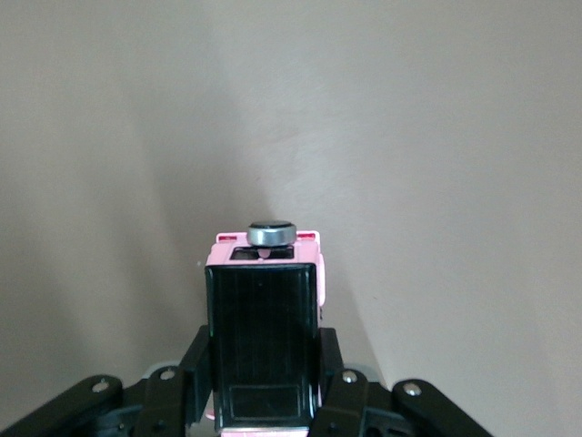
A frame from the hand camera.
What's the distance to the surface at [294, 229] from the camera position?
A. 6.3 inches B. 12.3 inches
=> A
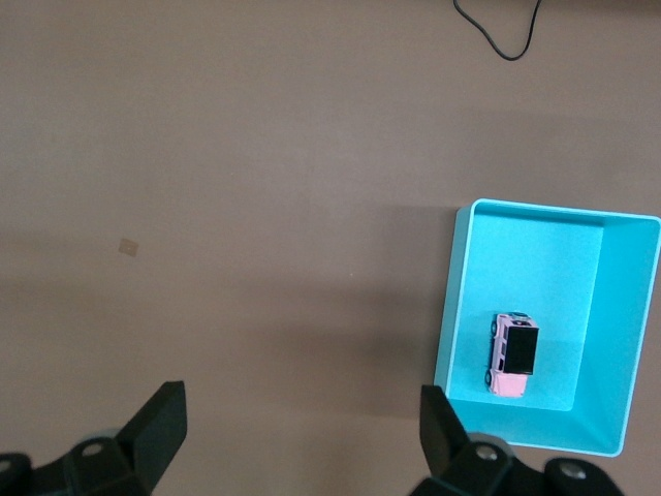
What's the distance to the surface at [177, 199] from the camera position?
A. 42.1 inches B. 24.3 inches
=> B
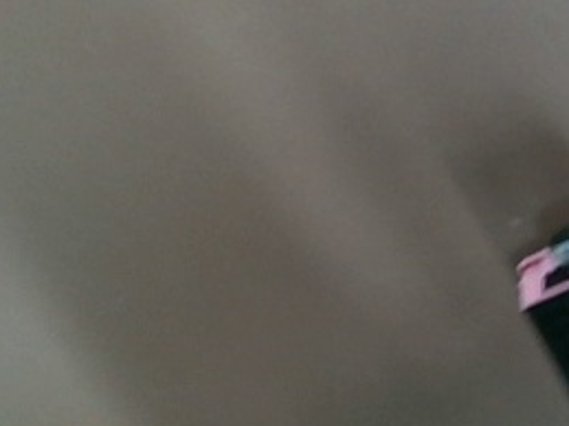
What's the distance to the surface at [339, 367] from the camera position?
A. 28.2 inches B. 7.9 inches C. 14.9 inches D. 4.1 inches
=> C
